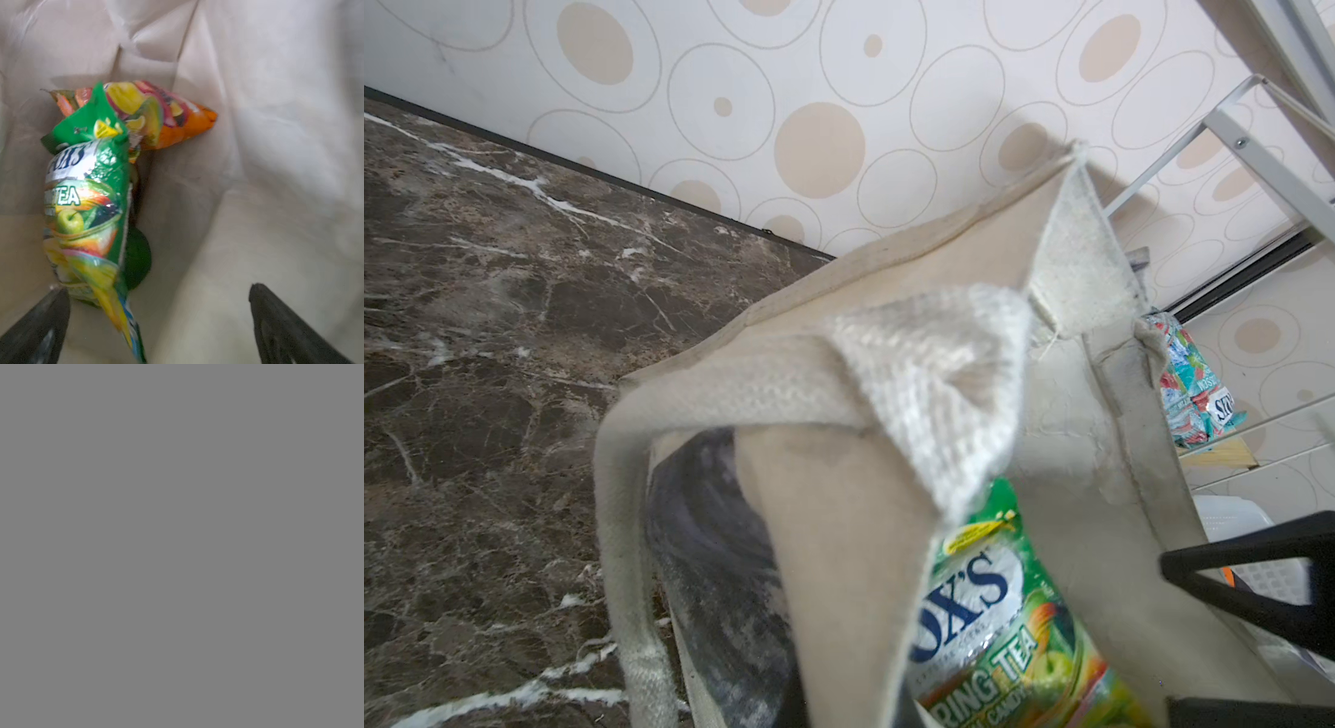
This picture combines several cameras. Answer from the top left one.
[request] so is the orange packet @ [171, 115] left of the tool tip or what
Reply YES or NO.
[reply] NO
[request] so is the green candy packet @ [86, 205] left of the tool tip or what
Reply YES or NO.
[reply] YES
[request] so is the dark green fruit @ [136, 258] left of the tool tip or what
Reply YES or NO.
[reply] YES
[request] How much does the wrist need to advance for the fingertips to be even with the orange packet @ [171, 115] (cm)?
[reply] 12.9cm
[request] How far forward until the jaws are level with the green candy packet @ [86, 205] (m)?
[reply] 0.055m
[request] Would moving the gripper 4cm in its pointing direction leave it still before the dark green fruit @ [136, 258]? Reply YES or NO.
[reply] YES
